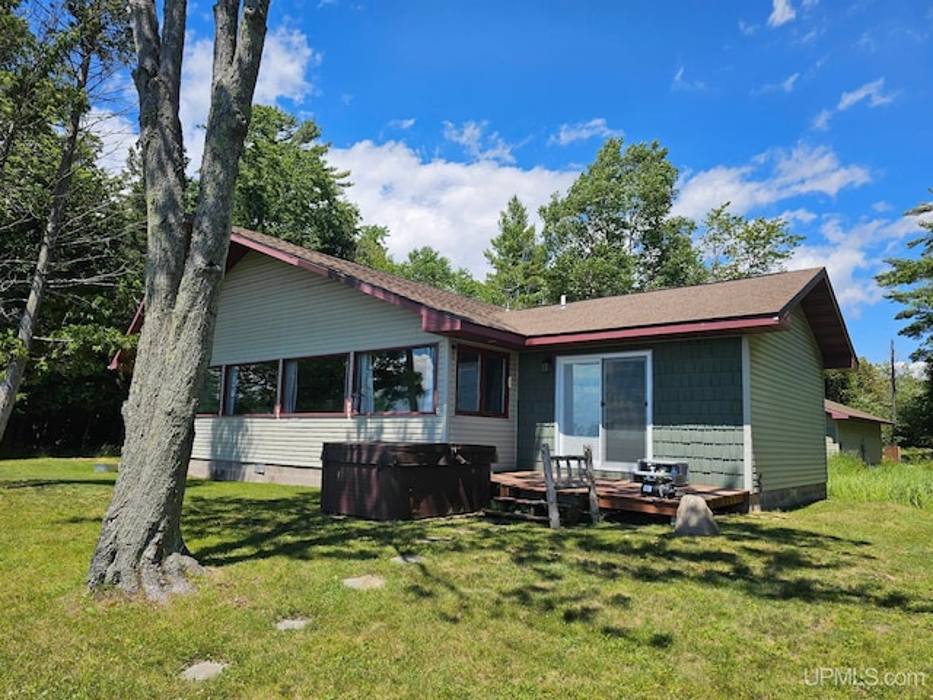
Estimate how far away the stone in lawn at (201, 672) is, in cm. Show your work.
Edges: (180, 676), (226, 665)
Actual size ~ 22.9 cm
Size in the image = sqrt((226 - 180)**2 + (676 - 665)**2) = 47 px
Focal length ~ 590 px
Depth = focal length * actual size / size in the image = 590 * 22.9 / 47 = 287.5 cm
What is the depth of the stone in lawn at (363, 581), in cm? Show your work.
Edges: (343, 584), (384, 580)
Actual size ~ 30.6 cm
Size in the image = sqrt((384 - 343)**2 + (584 - 580)**2) = 41 px
Depth = focal length * actual size / size in the image = 590 * 30.6 / 41 = 440.3 cm
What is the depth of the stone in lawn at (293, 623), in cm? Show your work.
Edges: (275, 625), (311, 622)
Actual size ~ 21.2 cm
Size in the image = sqrt((311 - 275)**2 + (625 - 622)**2) = 36 px
Depth = focal length * actual size / size in the image = 590 * 21.2 / 36 = 347.4 cm
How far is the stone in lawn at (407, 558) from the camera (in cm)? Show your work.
Edges: (391, 558), (423, 559)
Actual size ~ 27.2 cm
Size in the image = sqrt((423 - 391)**2 + (559 - 558)**2) = 32 px
Depth = focal length * actual size / size in the image = 590 * 27.2 / 32 = 501.5 cm
